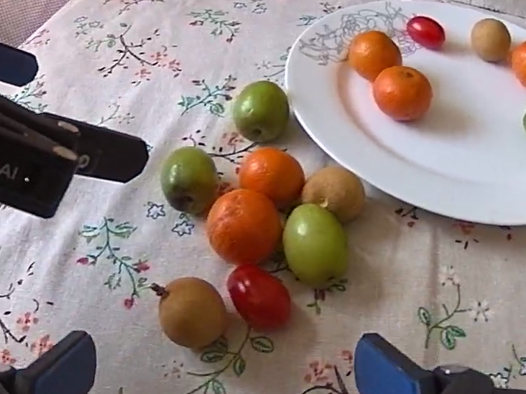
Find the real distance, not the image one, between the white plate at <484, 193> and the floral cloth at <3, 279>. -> 23.6 cm
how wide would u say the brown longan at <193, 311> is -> 2.7 cm
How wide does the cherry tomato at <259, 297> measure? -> 2.1 cm
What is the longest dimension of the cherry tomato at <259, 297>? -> 3.0 cm
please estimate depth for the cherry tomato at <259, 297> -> 20.7 cm
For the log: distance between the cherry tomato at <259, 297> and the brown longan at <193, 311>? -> 2.7 cm
